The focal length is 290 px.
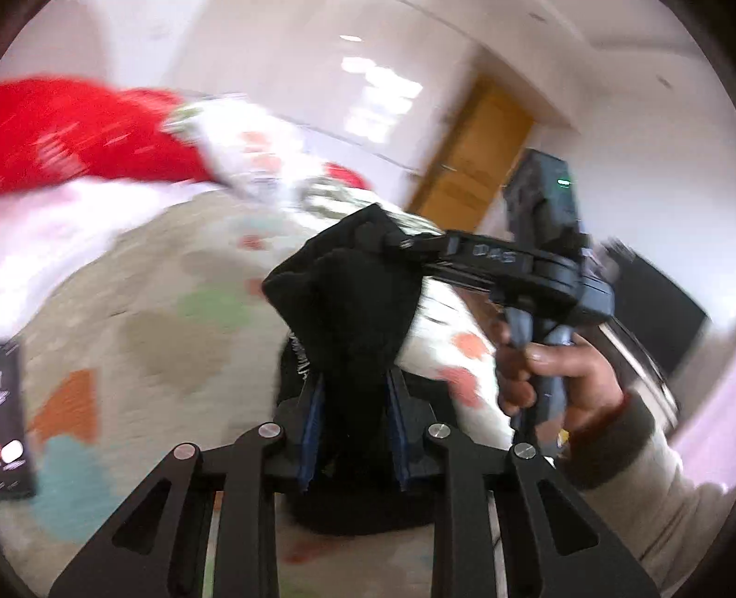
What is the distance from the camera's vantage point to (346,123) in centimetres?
184.9

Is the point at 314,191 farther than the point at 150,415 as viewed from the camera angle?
Yes

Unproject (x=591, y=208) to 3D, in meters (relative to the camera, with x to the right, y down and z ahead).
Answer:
(1.969, -0.791, 1.862)

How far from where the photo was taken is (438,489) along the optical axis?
0.065 meters

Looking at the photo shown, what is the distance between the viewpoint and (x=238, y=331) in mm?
297

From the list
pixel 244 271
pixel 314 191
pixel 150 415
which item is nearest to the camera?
pixel 150 415

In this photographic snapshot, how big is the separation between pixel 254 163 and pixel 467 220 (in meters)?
2.822

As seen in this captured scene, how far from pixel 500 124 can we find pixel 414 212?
137.4 centimetres

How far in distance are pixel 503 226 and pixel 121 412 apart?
3.343 metres

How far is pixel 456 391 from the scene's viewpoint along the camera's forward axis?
1.271ft

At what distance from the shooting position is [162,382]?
198mm

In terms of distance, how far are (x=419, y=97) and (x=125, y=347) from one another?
2.395m

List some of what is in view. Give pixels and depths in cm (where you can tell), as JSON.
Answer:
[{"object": "quilt", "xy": [161, 314], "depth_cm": 25.5}, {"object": "black pants", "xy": [351, 304]}, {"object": "phone", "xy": [9, 416]}, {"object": "wooden door", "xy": [477, 156], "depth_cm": 254.7}]

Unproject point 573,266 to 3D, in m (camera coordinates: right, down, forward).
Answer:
(0.116, -0.018, 0.131)

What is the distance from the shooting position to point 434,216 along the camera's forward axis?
9.443ft

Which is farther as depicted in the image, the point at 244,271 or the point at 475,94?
the point at 475,94

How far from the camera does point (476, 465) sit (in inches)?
2.43

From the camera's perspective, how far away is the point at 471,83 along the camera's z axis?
6.582ft
